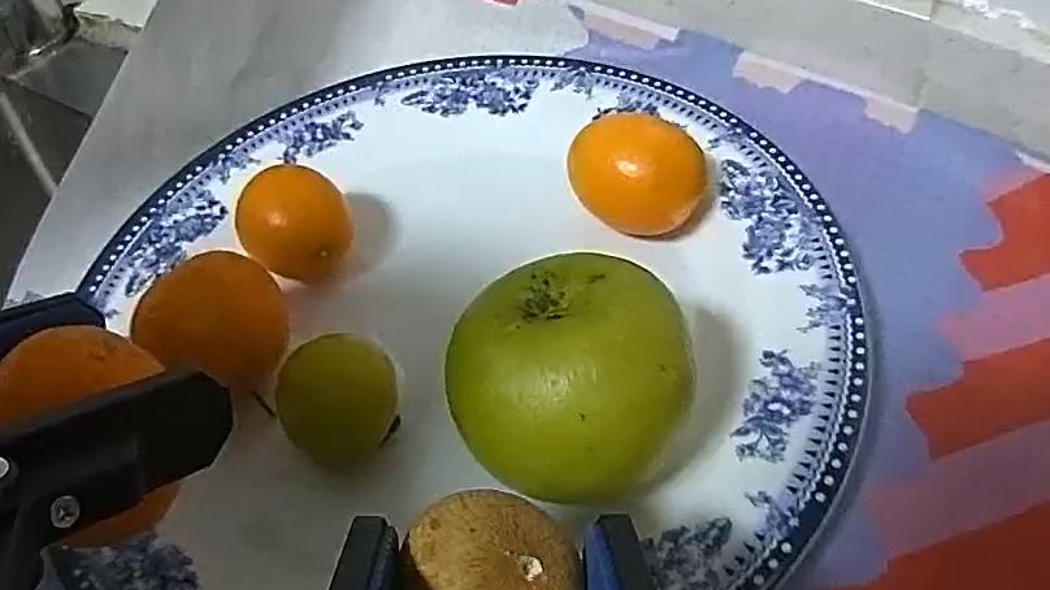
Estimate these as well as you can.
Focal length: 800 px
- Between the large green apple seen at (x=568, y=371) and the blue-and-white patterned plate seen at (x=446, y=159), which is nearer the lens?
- the large green apple
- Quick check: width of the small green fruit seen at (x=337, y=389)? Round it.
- 3 cm
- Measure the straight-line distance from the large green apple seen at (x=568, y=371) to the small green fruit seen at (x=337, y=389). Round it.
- 6 cm
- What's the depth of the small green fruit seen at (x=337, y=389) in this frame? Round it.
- 17 cm
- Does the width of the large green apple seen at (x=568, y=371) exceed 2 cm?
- yes
